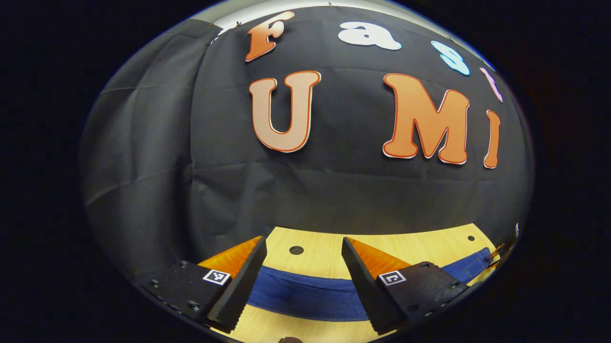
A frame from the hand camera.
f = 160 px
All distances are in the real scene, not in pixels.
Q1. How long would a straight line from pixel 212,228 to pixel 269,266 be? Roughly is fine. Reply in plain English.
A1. Roughly 38 centimetres.

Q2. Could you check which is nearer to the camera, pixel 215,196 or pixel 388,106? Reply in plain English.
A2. Pretty sure it's pixel 388,106.

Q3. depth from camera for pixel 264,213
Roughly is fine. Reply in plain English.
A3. Roughly 65 centimetres.

